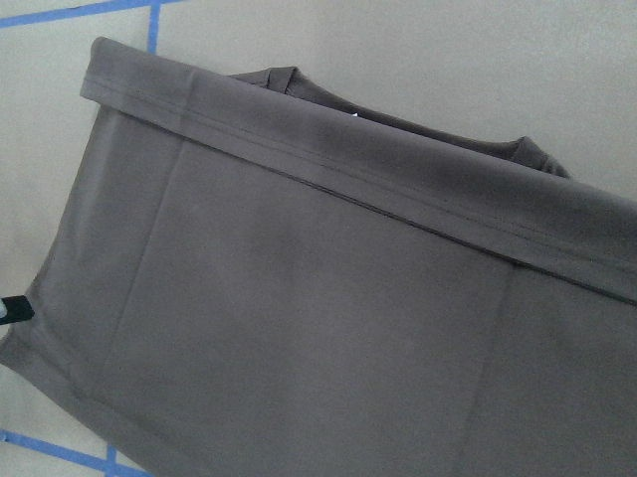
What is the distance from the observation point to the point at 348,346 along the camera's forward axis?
316mm

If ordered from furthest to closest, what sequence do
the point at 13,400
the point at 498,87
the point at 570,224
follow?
1. the point at 13,400
2. the point at 498,87
3. the point at 570,224

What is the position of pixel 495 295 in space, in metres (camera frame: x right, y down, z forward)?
(0.109, 0.037, 0.287)

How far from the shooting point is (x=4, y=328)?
1.349 ft

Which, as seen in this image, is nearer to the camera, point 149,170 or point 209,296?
point 209,296

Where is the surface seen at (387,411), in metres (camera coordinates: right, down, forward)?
(0.045, 0.116, 0.304)

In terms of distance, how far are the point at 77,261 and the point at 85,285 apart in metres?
0.023

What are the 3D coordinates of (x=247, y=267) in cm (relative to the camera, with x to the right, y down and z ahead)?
(-5.4, 2.3, 34.3)

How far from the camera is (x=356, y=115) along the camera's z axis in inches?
12.57

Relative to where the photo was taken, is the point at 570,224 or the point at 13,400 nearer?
the point at 570,224

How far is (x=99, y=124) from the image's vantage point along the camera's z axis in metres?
0.403

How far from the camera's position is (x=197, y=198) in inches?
14.24

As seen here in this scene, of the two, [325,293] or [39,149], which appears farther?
[39,149]

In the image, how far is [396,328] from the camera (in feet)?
1.003

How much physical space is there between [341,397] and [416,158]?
169 mm

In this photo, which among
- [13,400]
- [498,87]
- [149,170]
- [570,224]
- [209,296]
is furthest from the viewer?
[13,400]

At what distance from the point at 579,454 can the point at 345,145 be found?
23.6 centimetres

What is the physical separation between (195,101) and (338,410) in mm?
256

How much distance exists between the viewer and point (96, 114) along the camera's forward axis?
40.8 centimetres

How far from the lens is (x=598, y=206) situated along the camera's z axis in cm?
26.1

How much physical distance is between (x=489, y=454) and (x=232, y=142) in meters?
0.276

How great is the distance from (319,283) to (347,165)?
8.5 cm

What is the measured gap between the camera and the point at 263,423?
12.91 inches
